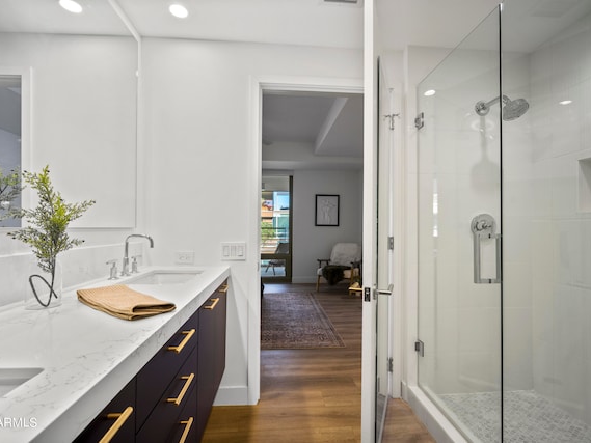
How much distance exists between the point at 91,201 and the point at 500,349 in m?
2.30

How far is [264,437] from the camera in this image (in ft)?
5.48

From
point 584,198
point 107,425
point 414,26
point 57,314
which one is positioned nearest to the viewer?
point 107,425

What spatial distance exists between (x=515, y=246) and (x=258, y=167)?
5.46 ft

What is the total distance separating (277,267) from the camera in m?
6.69

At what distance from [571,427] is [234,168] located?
2362mm

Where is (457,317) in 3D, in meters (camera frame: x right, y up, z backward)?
(1.02, -0.61, -1.89)

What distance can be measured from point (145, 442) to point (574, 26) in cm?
252

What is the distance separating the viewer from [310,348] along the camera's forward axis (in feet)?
9.68

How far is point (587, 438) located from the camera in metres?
1.48

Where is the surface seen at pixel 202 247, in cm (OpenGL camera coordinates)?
(-63, -17, -202)

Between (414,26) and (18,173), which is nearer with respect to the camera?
(18,173)

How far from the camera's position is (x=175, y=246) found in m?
2.01

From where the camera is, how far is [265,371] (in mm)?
2445

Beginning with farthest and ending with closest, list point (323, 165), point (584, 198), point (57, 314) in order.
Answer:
point (323, 165) > point (584, 198) > point (57, 314)

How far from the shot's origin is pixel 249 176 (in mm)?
2023

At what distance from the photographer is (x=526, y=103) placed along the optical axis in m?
1.76

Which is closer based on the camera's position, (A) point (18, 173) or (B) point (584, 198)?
(A) point (18, 173)

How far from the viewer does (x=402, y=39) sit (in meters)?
2.03

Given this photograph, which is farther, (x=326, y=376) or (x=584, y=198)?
(x=326, y=376)

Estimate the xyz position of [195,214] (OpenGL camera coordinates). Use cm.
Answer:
(-67, 5, -202)

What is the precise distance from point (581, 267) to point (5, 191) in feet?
8.34

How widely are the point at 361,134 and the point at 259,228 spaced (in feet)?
9.51
